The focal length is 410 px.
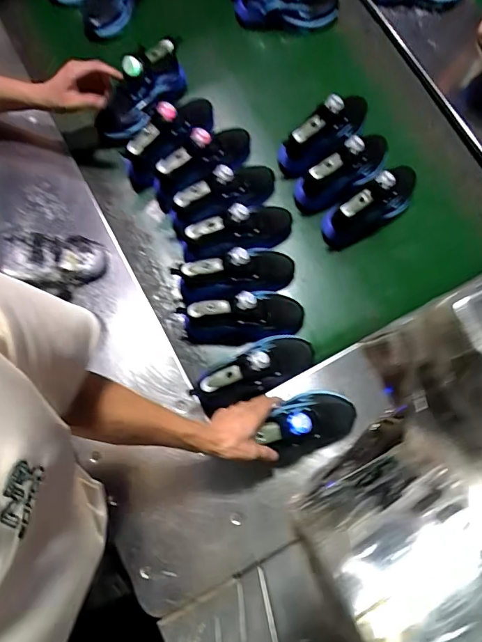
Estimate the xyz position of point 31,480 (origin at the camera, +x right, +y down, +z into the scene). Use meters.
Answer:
(-0.131, 0.100, 0.255)

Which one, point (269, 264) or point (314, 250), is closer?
point (269, 264)

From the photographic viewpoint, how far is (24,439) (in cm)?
25.0

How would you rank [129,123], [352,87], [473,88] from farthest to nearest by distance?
1. [352,87]
2. [473,88]
3. [129,123]

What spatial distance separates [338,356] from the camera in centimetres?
78.1

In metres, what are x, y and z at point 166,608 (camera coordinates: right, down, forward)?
(-0.126, 0.485, 0.686)

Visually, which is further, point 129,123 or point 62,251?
point 129,123

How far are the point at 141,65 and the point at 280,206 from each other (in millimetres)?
394

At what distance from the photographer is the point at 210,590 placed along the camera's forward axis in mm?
699

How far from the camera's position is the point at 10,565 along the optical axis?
0.767 ft

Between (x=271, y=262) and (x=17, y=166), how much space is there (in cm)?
58.2

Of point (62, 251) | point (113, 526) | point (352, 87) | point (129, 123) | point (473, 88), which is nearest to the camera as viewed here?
point (113, 526)

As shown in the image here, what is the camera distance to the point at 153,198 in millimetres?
878

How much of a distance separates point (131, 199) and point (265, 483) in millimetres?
641

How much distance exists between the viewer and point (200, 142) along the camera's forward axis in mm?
792

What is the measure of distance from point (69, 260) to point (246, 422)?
461mm

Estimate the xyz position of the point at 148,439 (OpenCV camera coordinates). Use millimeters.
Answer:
(-120, 155, 531)

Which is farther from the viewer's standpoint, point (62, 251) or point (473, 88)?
point (473, 88)

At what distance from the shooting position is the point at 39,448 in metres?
0.266

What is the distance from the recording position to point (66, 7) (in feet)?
3.194

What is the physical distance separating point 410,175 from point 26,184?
79.2 cm

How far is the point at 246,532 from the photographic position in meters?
0.709

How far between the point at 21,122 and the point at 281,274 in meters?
0.646
